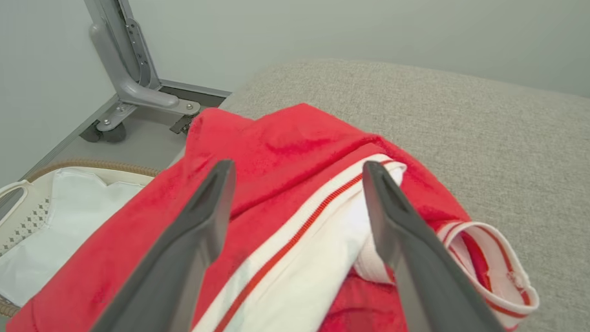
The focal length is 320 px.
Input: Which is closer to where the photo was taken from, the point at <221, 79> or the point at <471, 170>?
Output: the point at <471, 170>
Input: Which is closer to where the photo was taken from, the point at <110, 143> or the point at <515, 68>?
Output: the point at <515, 68>
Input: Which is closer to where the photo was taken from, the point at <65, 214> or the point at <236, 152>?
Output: the point at <236, 152>
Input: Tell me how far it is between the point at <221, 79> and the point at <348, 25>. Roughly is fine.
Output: 331 mm
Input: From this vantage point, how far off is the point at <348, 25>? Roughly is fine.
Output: 572 mm
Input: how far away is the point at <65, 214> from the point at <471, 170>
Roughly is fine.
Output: 613 mm
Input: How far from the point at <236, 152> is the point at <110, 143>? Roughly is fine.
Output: 698 mm
